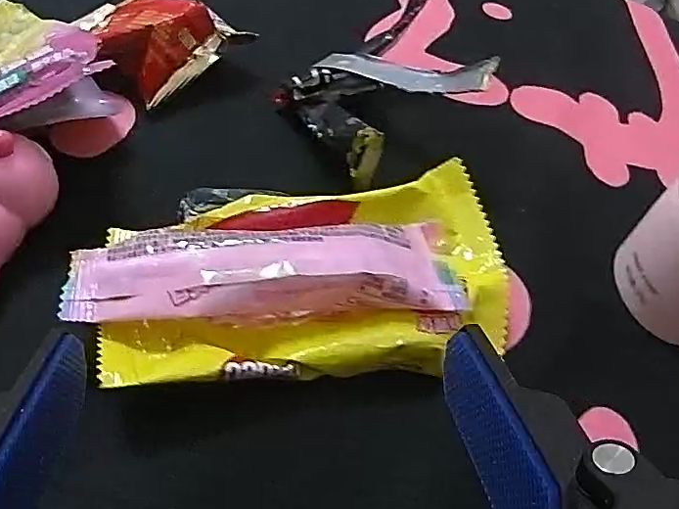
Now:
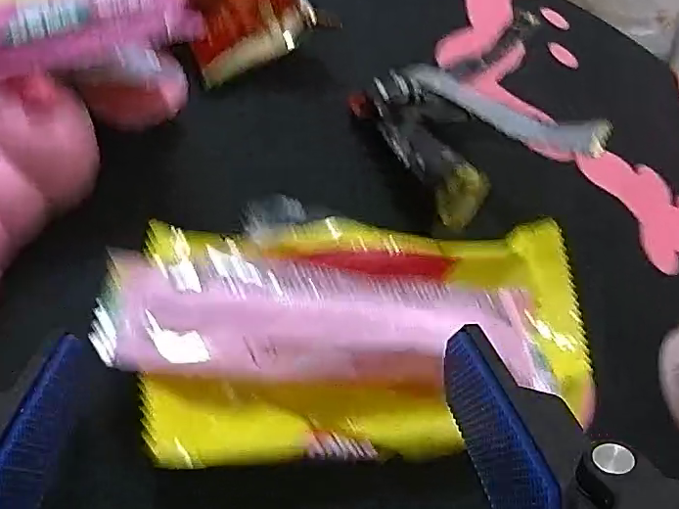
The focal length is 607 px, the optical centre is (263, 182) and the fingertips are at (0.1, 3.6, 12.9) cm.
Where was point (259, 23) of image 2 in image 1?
[183, 49]
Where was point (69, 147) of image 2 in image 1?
[30, 176]
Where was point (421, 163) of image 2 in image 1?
[331, 133]
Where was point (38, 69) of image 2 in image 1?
out of view
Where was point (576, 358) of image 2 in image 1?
[493, 271]
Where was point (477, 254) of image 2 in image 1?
[375, 194]
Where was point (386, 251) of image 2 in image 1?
[291, 207]
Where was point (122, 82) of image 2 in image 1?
[75, 120]
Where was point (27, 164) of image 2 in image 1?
[0, 195]
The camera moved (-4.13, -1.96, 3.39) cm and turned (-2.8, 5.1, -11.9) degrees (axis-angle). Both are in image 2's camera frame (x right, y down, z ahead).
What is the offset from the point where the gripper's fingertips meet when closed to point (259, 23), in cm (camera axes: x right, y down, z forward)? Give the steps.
Same point in image 1: (183, 49)
Lens distortion: small
With the camera's turn undone = (183, 49) rotated by (2.8, -5.1, 11.9) degrees = (160, -4)
Shift in x = 160 - 259 = -99 px
Pixels from centre = 160 - 263 = -103 px
Depth = (focal length × move right - pixels from centre × move ahead) / shift = (607 × (-4.13) - (-103) × 3.39) / (-99) = (-2506.91 - (-349.17)) / (-99) = -2157.74 / (-99) = 21.8 cm
Right of the camera ≈ -0.1 cm
Down from the camera ≈ -5.9 cm
Offset = (right, down, depth) - fingertips = (-0.1, -5.9, 21.8) - (0.1, 3.6, 12.9) = (-0.2, -9.5, 8.9) cm
Would closing now pinch that exact spot? no
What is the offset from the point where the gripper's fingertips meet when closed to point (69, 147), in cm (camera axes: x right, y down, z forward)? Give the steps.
Same point in image 1: (30, 176)
Lens distortion: too large to triangulate
Depth by eye ≈ 14.7 cm
Right of the camera ≈ -4.9 cm
Down from the camera ≈ -0.9 cm
Offset = (right, down, depth) - fingertips = (-4.9, -0.9, 14.7) - (0.1, 3.6, 12.9) = (-5.0, -4.5, 1.8) cm
Would closing now pinch that exact spot? no
